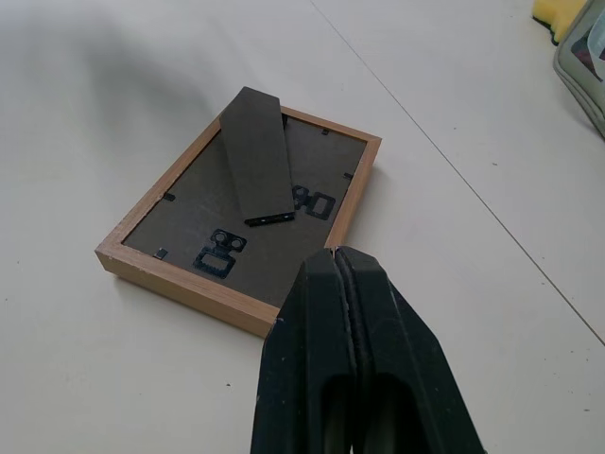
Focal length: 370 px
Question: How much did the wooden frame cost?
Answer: The photo can't show what the frame cost, so I can't tell.

Question: how much behind the spot at pixel (201, 369) is the prop at pixel (258, 157)
Answer in cm. Digits only.
Answer: 5.2

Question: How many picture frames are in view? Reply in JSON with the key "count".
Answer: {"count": 1}

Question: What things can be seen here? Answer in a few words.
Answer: Picture frame lying face down, dark gripper, white surface, yellow item, grey-green item.

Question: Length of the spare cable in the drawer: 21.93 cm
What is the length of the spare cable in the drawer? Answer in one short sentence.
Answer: The spare cable in the drawer is 21.93 cm long.

